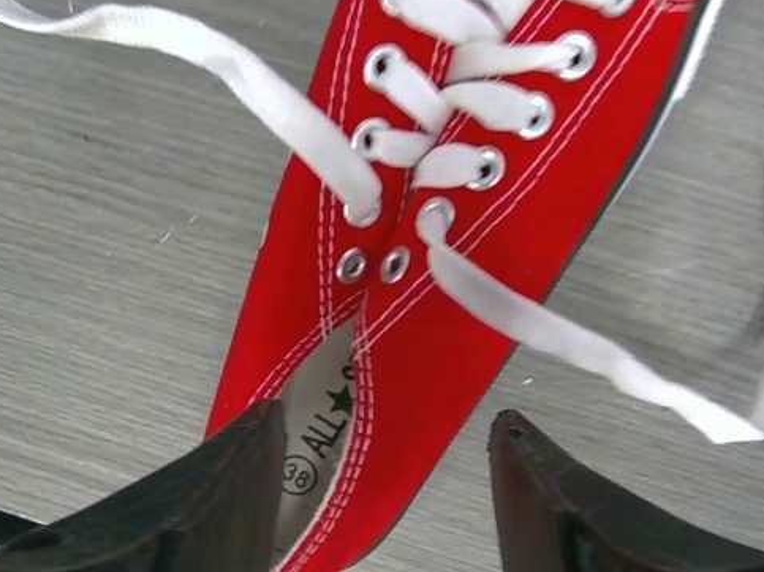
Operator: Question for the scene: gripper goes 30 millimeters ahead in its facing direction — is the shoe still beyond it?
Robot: yes
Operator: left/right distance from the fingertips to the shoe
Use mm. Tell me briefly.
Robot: Close to 26 millimeters right.
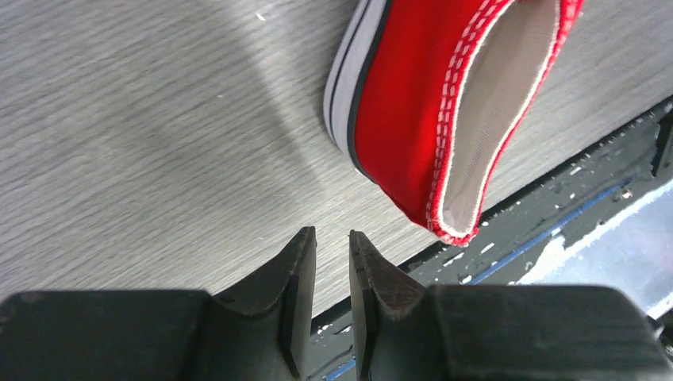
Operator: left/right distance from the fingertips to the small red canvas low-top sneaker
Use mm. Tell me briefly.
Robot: Close to 35 millimeters right.
